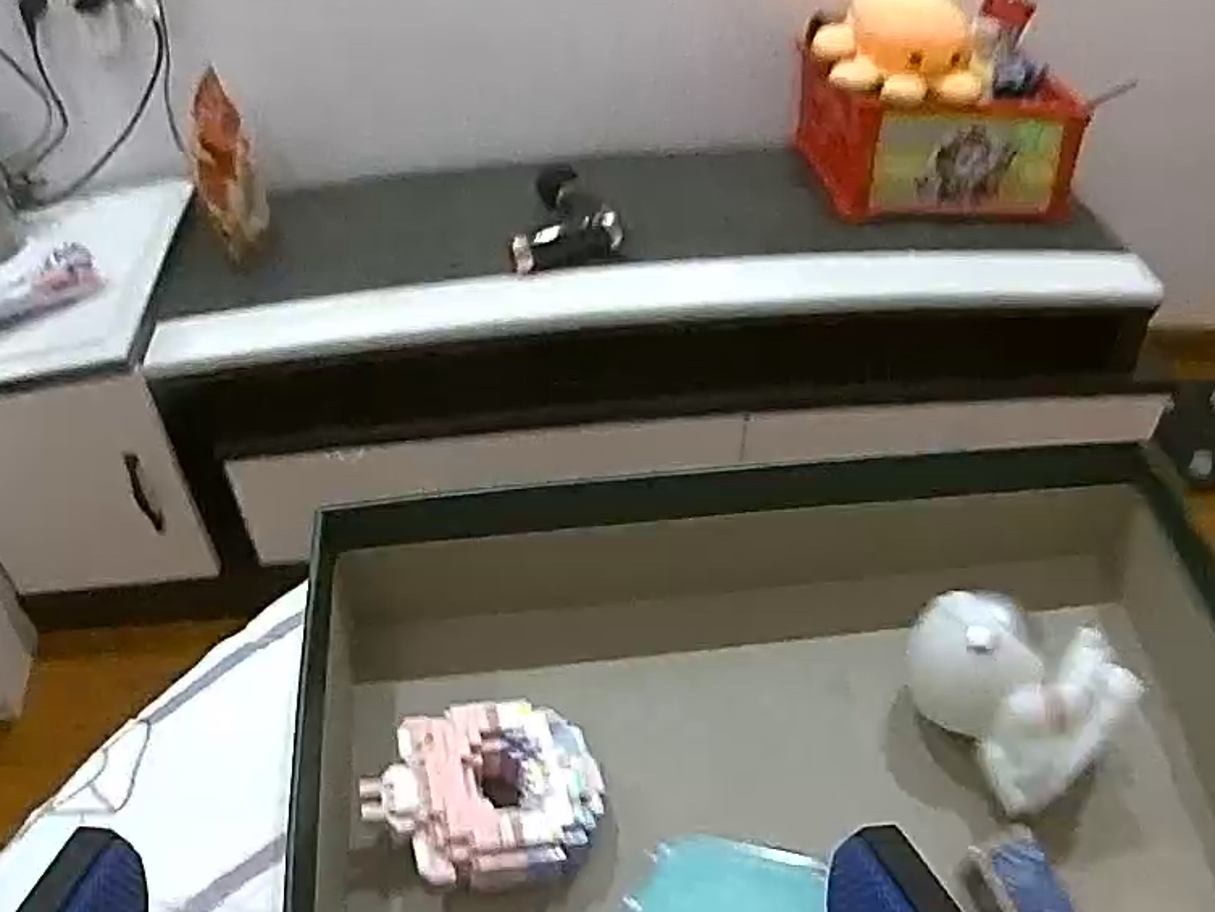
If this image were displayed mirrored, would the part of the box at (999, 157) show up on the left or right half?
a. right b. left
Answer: b
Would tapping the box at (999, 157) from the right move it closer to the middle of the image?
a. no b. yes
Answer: b
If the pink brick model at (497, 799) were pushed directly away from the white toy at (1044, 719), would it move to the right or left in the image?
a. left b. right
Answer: a
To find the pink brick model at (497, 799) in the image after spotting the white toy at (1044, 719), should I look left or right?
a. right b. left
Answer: b
